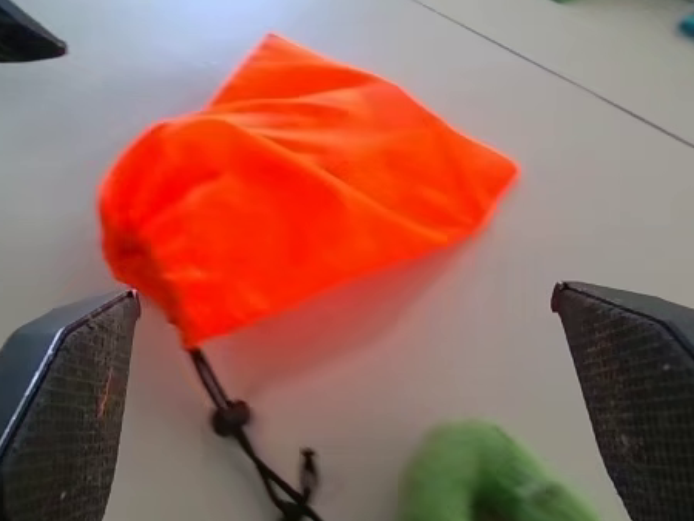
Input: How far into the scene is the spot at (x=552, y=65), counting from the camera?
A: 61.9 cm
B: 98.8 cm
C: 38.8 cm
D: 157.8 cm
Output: C
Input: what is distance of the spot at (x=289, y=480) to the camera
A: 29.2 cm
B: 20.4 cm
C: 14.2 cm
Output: B
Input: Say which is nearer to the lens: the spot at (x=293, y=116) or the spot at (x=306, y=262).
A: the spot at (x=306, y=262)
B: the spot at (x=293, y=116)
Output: A
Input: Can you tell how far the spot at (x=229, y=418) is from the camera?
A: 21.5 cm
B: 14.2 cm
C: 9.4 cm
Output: A
